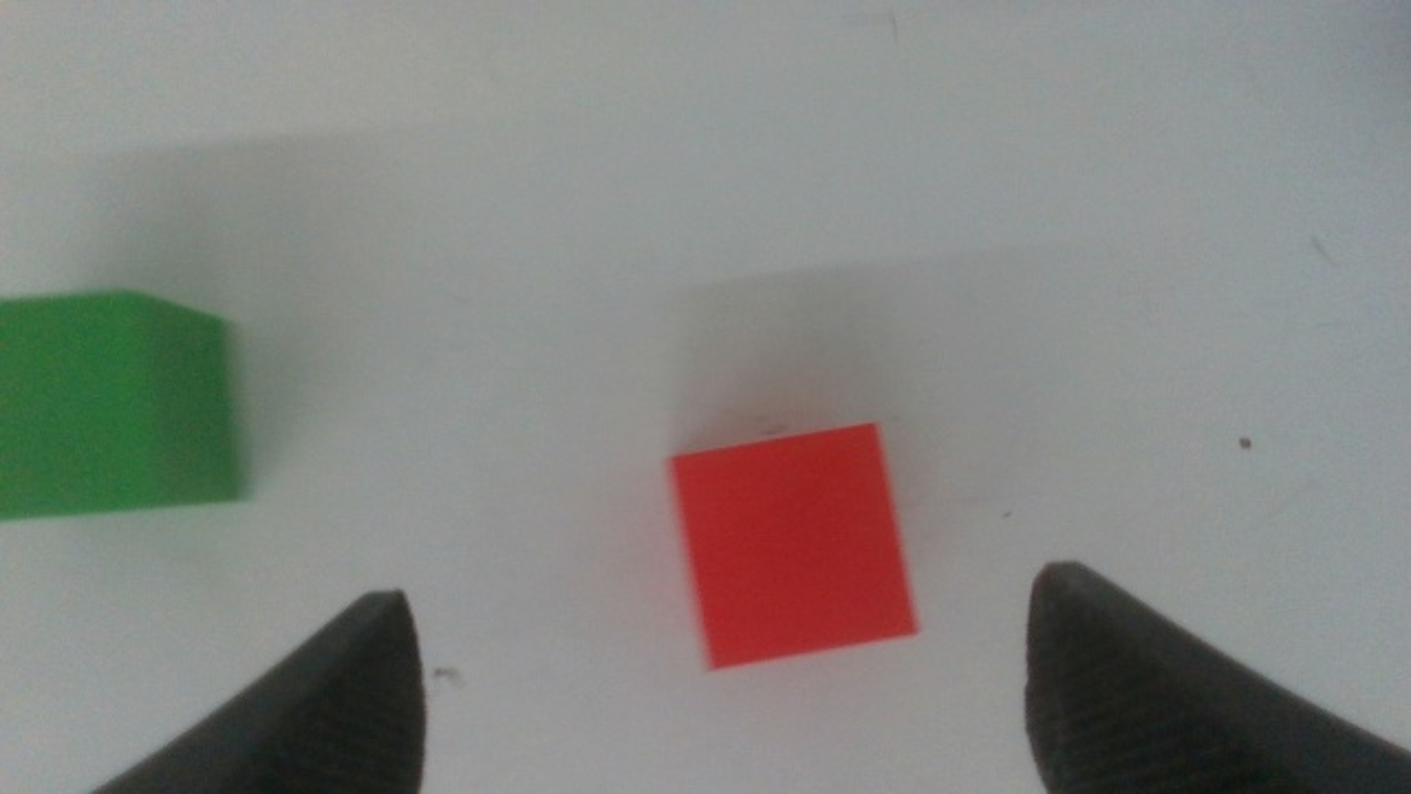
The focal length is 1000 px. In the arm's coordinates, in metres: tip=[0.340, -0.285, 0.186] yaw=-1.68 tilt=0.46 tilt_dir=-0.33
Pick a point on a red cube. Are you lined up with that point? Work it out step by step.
Red cube: pixel (792, 543)
Where the gripper would land: (667, 559)
Gap right in the picture ~ 0.026 m
Gap up in the picture ~ 0.006 m
Picture right, in the arm's axes = (cos(yaw), sin(yaw)) = (cos(-1.68), sin(-1.68)) = (-0.109, -0.994)
Picture up, in the arm's axes = (-sin(yaw), cos(yaw)) = (0.994, -0.109)
Move = gap right * picture right + gap up * picture up = 0.026 * (-0.109, -0.994) + 0.006 * (0.994, -0.109) = (0.003, -0.026) m
Target = tip + move = (0.340, -0.285) + (0.003, -0.026) = (0.343, -0.311) m
Length of the move = sqrt(0.003**2 + (-0.026)**2) = 0.026 m
Lined up (within 0.02 m)? 0.026 >= 0.02, so no
